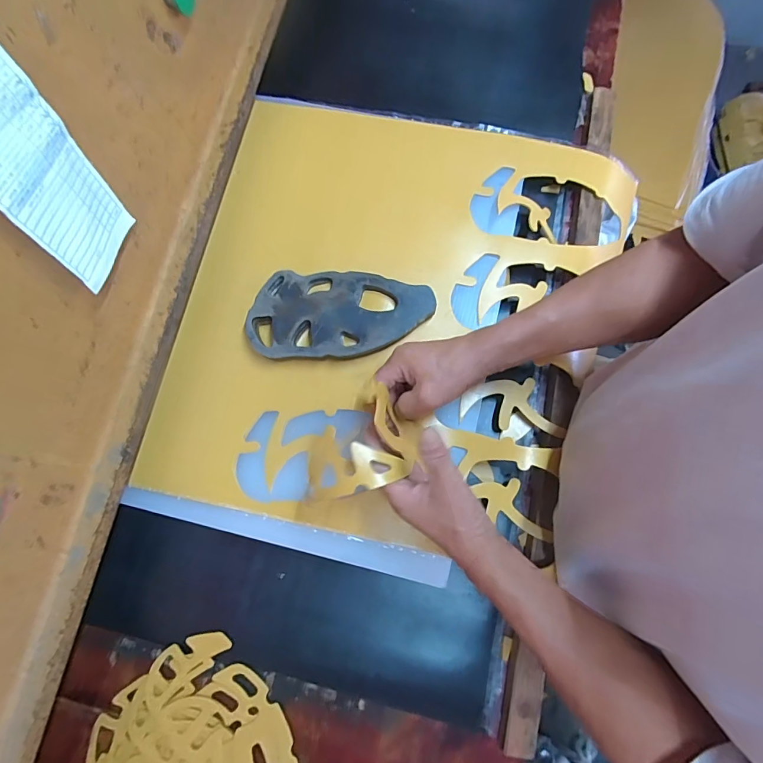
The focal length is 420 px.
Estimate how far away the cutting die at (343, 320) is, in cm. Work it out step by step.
Opposite edges: (247, 313), (434, 313)
Real span ≈ 23.2 cm
Apparent span = 434 - 247 = 187 px
Depth = focal length × real span / apparent span = 420 × 23.2 / 187 = 52.1 cm
